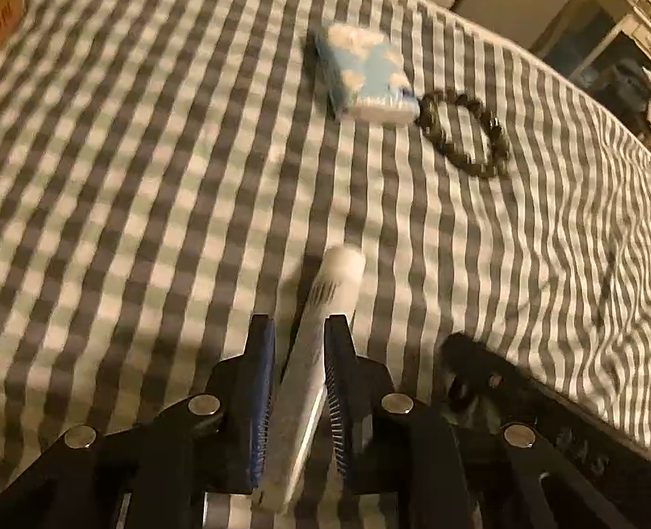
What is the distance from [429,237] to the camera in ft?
0.723

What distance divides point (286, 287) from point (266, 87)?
0.120m

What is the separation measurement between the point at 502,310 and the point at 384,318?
0.268ft

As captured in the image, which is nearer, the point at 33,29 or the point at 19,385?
the point at 19,385

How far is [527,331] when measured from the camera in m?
0.227

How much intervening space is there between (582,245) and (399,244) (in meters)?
0.181

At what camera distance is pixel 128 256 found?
6.38 inches

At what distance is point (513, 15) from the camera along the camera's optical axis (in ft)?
4.161

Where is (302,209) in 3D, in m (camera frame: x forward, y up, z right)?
(0.201, 0.027, -0.011)

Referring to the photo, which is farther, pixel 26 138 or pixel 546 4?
pixel 546 4

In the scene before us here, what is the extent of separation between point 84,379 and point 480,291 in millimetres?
205

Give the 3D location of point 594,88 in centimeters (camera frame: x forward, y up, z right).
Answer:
(139.4, 74.0, 122.7)

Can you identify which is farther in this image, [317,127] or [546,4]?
[546,4]

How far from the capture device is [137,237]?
0.545 ft

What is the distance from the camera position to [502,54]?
29.6cm

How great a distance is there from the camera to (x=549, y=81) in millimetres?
304

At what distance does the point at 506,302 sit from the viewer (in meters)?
0.228
